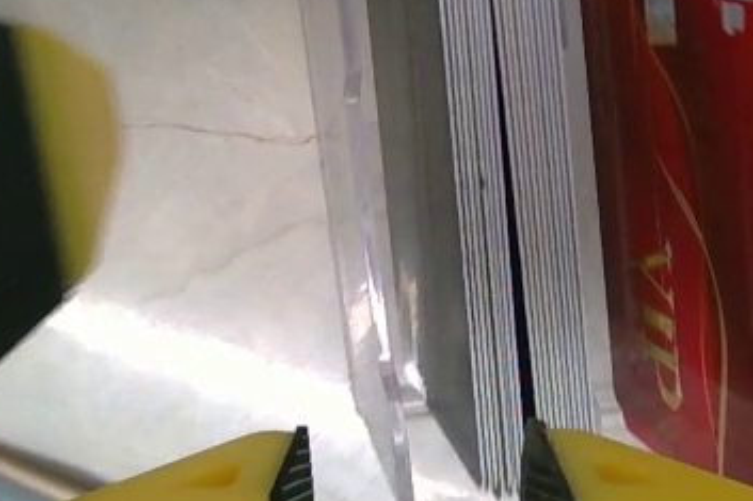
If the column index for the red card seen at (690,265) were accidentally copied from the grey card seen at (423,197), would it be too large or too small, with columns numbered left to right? too small
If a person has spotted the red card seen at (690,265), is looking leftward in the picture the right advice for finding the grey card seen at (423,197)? yes
